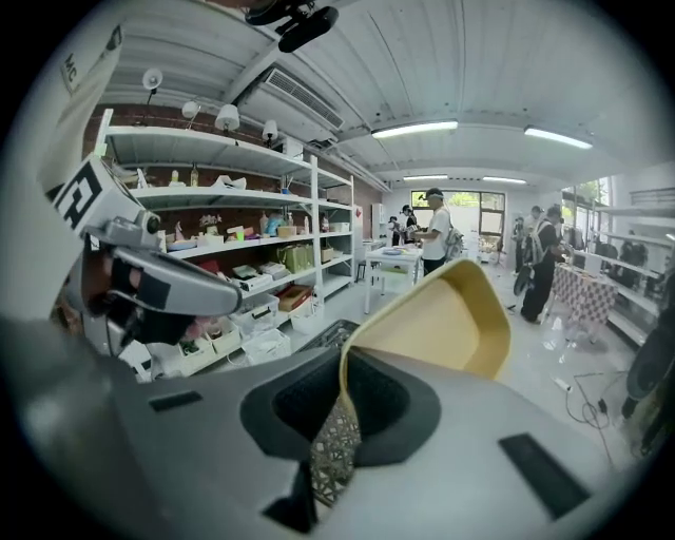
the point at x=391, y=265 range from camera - 76.7 inches
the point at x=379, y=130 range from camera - 72.0 inches
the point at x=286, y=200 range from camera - 62.5 inches
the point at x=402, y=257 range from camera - 64.7 inches
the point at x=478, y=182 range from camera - 154.1 inches
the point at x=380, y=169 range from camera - 158.3 inches
